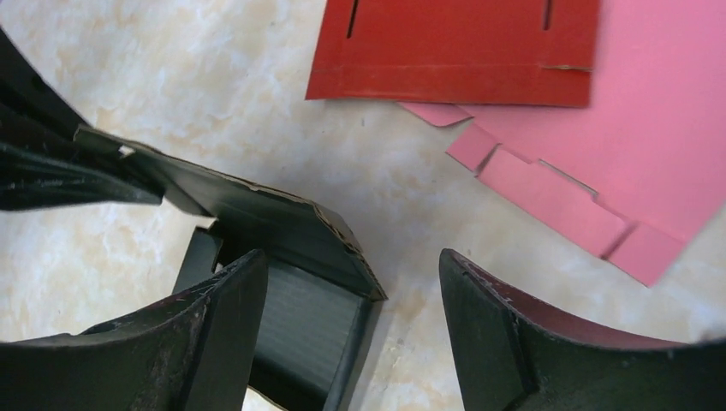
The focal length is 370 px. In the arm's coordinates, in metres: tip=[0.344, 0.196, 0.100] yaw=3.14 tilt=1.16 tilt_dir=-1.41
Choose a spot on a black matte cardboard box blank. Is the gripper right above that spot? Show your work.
Black matte cardboard box blank: at (326, 295)
Spot straight below the gripper: (405, 275)
Error right in the picture ≈ -0.052 m
Error up in the picture ≈ -0.011 m
Picture right, in the arm's axes = (cos(yaw), sin(yaw)) = (cos(3.14), sin(3.14)) = (-1.000, 0.002)
Picture up, in the arm's axes = (-sin(yaw), cos(yaw)) = (-0.002, -1.000)
Move = error right × picture right + error up × picture up = -0.052 × (-1.000, 0.002) + (-0.011) × (-0.002, -1.000) = (0.052, 0.011) m
Target = tip + move = (0.344, 0.196) + (0.052, 0.011) = (0.396, 0.207) m
Distance to move = √(0.052² + 0.011²) = 0.053 m
Lined up (within 0.02 m)? 0.053 ≥ 0.02, so no
